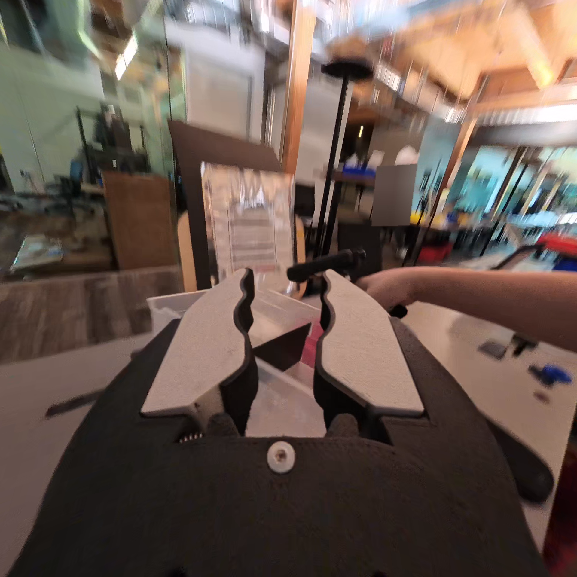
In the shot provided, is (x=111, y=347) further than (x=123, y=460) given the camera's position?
Yes

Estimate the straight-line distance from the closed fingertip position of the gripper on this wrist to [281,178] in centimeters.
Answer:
55.6

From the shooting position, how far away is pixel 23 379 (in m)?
0.477

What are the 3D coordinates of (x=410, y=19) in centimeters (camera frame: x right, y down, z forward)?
(113.5, -250.1, 224.9)

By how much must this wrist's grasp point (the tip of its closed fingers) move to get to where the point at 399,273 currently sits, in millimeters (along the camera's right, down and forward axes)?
(158, -12, 200)

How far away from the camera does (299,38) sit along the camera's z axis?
8.362 feet

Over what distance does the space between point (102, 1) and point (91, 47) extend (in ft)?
2.749

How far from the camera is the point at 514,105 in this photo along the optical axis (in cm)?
438.6

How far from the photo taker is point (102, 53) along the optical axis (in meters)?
3.995

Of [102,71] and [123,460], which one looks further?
[102,71]

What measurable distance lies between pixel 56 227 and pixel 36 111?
2868 mm

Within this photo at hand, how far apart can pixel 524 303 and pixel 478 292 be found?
46mm

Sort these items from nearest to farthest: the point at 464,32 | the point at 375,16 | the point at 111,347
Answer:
the point at 111,347 → the point at 375,16 → the point at 464,32

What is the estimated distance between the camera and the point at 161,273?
268.9 centimetres

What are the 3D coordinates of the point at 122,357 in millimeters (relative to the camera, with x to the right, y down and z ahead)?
(-390, 161, 567)

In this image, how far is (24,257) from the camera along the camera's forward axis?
2329 mm

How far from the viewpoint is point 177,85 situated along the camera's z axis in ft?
10.887

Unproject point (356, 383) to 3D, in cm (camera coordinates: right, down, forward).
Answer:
(1.9, 2.7, 6.9)

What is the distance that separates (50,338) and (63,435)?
65.63 inches

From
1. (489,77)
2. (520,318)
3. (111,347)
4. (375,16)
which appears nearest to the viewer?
(520,318)

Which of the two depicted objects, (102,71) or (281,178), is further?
(102,71)

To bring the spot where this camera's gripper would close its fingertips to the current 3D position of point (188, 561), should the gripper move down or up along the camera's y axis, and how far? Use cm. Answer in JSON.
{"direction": "down", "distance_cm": 5.2}

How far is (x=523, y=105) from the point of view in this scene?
4.300m

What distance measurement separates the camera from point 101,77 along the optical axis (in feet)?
13.651

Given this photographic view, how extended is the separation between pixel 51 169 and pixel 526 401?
24.587ft

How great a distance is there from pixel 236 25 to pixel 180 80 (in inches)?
39.16

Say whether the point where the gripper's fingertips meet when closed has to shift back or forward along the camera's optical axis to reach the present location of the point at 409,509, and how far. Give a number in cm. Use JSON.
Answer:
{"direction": "back", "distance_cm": 10.1}
